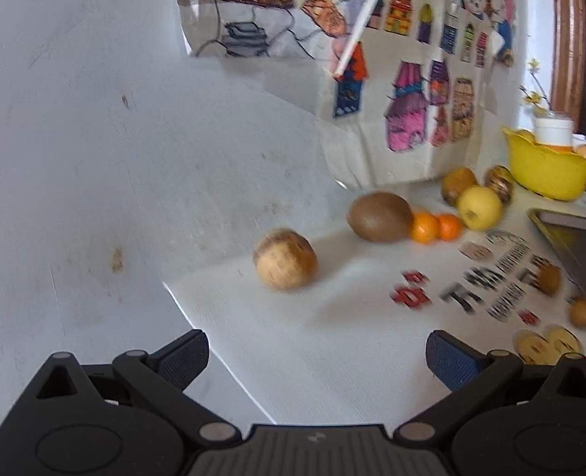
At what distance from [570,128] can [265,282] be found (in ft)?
1.949

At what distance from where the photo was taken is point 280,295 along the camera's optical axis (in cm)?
26.2

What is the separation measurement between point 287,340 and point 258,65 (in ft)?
0.707

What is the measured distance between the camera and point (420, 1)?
0.308 metres

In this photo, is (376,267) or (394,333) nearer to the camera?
(394,333)

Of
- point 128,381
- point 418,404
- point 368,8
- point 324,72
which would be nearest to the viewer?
point 128,381

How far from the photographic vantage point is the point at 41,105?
0.171 meters

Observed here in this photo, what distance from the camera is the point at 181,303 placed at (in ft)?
0.812

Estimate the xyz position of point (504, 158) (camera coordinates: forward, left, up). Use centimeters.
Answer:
(61.3, -44.6, 17.5)

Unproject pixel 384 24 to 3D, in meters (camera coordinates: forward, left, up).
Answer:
(0.298, -0.091, 0.225)

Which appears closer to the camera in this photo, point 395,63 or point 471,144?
point 395,63

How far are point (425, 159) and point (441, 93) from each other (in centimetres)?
9.6

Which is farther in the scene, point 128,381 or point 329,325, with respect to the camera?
point 329,325

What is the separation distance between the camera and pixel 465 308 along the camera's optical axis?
0.245 m

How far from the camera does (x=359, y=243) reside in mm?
337

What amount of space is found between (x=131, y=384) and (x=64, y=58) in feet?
0.709

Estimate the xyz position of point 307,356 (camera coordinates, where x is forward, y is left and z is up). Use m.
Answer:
(0.207, -0.009, -0.075)

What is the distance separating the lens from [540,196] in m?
0.502

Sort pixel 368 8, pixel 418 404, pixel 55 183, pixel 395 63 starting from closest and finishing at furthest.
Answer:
1. pixel 418 404
2. pixel 55 183
3. pixel 368 8
4. pixel 395 63

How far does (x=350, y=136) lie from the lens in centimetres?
33.7

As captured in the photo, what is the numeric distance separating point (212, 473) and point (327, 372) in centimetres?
15.7

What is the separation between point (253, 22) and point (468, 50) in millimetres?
358

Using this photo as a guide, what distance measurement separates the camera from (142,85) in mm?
210
